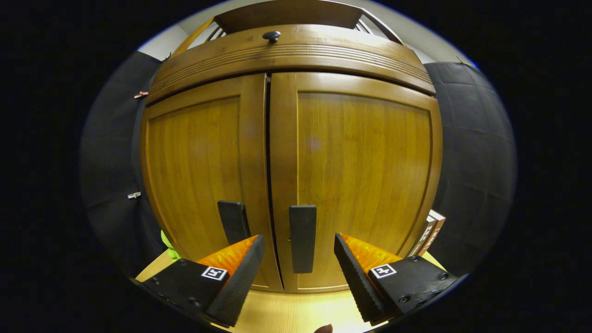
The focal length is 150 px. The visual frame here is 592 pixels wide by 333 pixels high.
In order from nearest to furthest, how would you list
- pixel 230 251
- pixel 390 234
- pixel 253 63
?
pixel 230 251
pixel 253 63
pixel 390 234

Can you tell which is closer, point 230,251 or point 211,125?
point 230,251

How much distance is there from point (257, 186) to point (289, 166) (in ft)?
0.16

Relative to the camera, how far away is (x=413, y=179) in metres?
0.17

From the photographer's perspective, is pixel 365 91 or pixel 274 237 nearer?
pixel 365 91

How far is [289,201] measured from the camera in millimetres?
178

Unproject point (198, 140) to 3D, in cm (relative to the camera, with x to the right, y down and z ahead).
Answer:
(-13.2, -4.5, 16.4)

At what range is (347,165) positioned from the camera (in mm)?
169

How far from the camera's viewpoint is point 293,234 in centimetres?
17.1

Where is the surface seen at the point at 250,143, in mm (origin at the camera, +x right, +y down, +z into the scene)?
(-54, -35, 163)

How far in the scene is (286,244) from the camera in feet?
0.64

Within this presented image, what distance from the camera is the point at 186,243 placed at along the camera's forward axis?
0.22m

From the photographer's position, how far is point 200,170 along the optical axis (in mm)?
174

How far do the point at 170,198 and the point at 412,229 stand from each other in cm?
44.5

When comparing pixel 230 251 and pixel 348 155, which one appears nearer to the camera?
pixel 230 251

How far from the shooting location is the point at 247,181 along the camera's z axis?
174mm

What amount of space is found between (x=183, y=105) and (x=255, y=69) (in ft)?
0.39

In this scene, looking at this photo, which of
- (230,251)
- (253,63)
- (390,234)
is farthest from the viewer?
(390,234)

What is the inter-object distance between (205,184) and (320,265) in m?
0.24

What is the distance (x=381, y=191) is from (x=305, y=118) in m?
0.14

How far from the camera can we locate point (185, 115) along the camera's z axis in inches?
6.11

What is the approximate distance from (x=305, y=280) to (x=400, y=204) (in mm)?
249

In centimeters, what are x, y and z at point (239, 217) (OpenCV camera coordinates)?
(-7.6, 7.2, 17.9)
